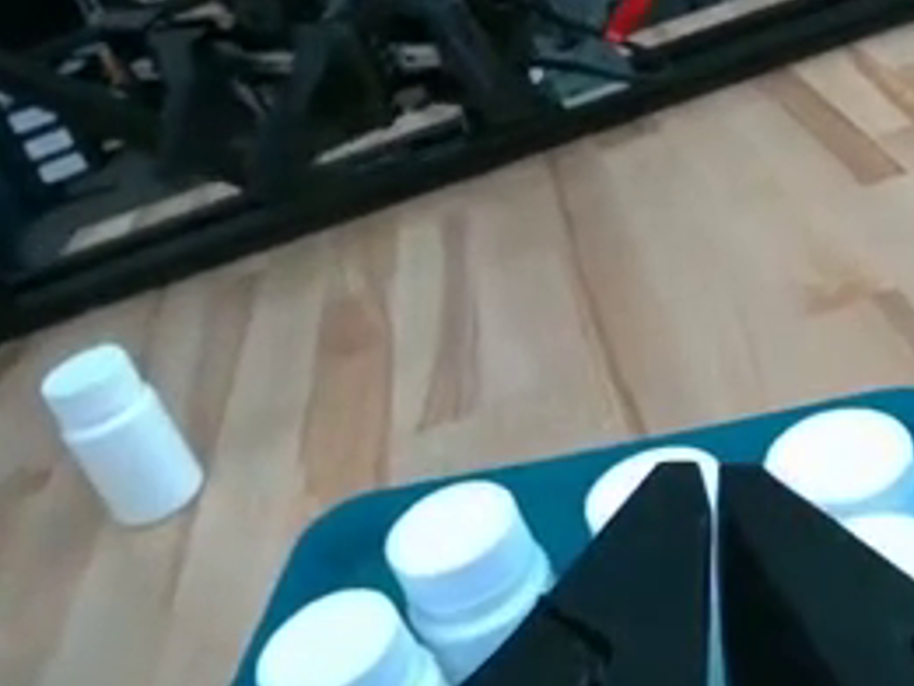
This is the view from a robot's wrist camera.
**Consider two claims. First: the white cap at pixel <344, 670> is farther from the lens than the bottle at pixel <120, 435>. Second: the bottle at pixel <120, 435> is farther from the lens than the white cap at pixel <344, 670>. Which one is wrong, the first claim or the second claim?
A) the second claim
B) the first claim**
B) the first claim

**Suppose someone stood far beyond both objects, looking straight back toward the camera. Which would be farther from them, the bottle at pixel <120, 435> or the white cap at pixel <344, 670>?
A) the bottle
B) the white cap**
B) the white cap

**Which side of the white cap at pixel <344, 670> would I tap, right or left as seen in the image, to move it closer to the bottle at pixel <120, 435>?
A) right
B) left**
A) right

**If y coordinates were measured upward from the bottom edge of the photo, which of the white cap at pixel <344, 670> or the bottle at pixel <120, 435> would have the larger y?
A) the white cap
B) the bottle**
B) the bottle

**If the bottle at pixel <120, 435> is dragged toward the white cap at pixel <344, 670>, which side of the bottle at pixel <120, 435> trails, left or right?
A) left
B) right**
A) left

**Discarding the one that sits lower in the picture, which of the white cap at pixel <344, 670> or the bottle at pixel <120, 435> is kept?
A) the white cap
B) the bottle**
B) the bottle

